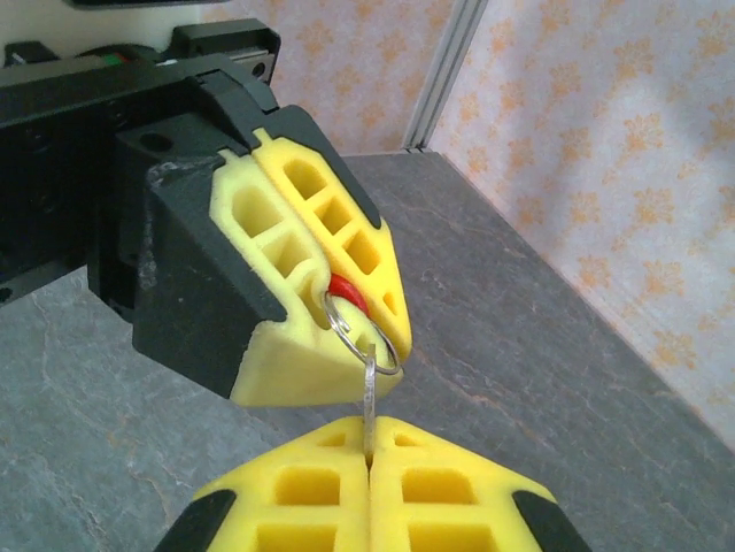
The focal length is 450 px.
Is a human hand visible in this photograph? No, none is visible.
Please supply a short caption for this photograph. Two yellow-fingered grippers with a ringed item
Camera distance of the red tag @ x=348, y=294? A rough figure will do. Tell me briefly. Looking through the camera, the red tag @ x=348, y=294 is about 11 centimeters away.
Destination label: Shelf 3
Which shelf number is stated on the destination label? Shelf 3
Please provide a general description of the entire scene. A black robotic gripper with yellow fingers holds a red item attached to a metal ring, while a second pair of yellow fingers at the bottom of the view grips a thin metallic piece by the ring. Beneath them is a grey, stone-patterned surface. The wall behind is pale with an orange floral pattern.
